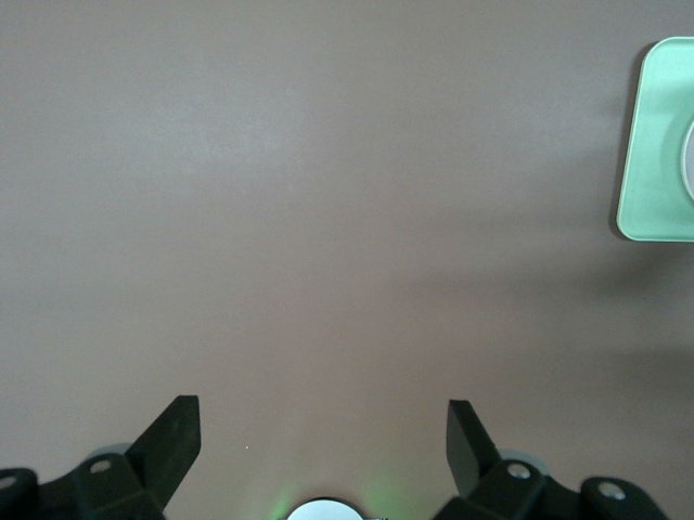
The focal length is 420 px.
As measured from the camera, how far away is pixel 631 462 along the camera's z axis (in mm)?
679

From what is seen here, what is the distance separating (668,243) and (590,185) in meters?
0.147

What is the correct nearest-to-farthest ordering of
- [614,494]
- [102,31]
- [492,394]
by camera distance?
[614,494], [102,31], [492,394]

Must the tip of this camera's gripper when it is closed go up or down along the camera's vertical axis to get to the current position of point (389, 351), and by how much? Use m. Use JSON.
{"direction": "down", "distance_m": 0.072}

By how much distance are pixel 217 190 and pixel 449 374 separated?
0.446 metres

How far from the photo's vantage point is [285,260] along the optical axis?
0.620 metres

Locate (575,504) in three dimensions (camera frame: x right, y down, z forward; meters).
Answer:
(0.054, 0.057, 0.100)

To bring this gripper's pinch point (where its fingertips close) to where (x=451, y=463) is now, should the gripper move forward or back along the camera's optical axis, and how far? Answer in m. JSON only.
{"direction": "back", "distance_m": 0.019}

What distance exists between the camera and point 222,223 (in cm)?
61.1

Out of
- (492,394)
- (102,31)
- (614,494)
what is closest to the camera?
(614,494)

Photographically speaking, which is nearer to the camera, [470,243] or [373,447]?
[470,243]

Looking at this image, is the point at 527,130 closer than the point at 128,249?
Yes

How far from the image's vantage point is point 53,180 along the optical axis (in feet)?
1.973

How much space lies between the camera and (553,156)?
0.581m

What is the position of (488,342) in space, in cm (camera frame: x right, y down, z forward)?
(21.1, 12.0, 64.1)

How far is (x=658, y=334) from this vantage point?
632 millimetres

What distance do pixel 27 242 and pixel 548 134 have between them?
0.770 metres

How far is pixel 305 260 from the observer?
2.034 ft

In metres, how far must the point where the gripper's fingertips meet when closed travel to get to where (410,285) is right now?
0.472

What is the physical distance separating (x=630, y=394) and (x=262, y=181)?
653mm

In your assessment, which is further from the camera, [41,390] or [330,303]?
[41,390]

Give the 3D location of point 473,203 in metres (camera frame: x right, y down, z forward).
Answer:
(0.175, -0.088, 0.597)

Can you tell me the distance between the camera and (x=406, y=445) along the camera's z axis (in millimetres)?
682

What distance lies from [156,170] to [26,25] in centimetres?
24.4

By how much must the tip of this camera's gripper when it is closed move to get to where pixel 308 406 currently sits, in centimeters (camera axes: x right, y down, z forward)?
(-5.7, 16.5, 50.7)

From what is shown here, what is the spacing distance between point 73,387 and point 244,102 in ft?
1.733

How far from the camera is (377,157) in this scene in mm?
586
